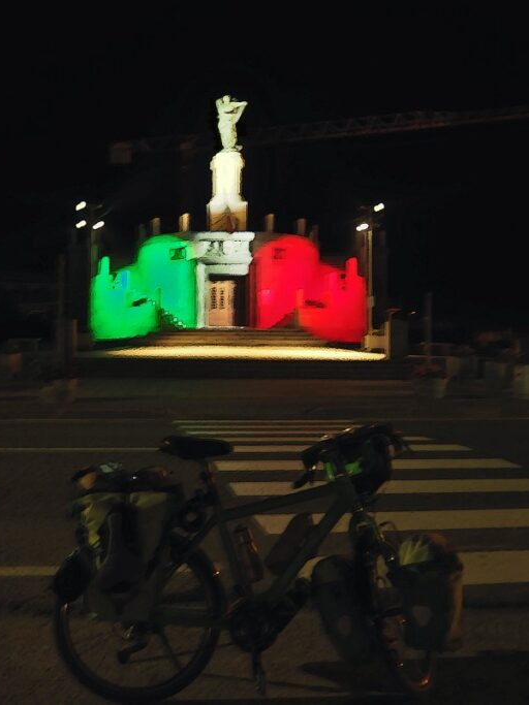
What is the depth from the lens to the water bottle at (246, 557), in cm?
437.9
